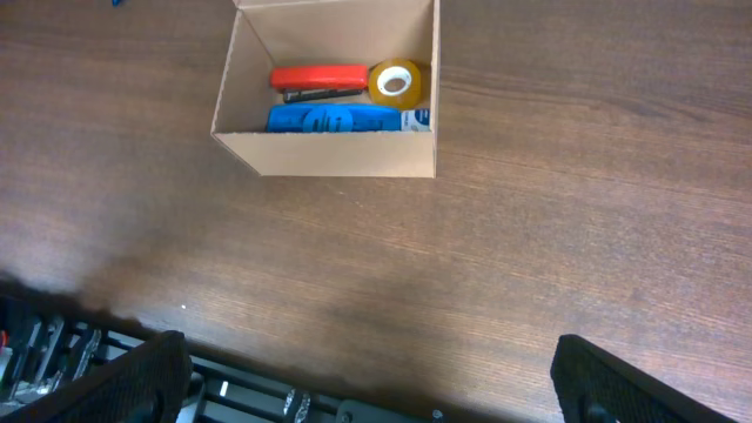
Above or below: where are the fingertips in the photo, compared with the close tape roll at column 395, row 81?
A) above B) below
B
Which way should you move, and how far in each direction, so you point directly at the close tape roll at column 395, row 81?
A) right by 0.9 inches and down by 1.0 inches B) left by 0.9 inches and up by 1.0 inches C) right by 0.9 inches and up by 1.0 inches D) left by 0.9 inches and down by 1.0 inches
C
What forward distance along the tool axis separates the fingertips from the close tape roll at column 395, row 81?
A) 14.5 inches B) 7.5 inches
A
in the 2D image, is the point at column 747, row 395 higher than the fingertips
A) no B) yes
A
